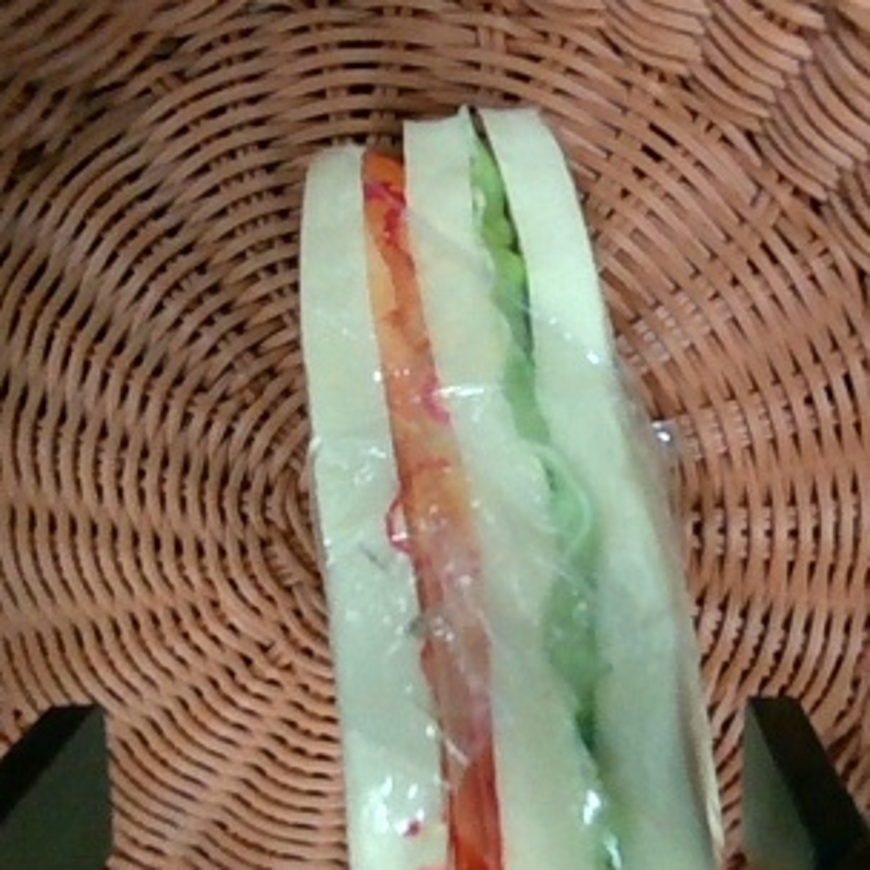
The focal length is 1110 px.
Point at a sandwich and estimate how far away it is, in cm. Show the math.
Pixel: (493, 519)
Edges: (327, 589), (678, 557)
Size in pixels = √((678 − 327)² + (589 − 557)²) = 352 px
True size ≈ 5.1 cm
Depth = focal length × true size ÷ size in pixels = 1110 × 5.1 ÷ 352 = 16.1 cm
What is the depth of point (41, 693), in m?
0.254
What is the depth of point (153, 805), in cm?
25.7
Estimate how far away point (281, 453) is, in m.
0.239
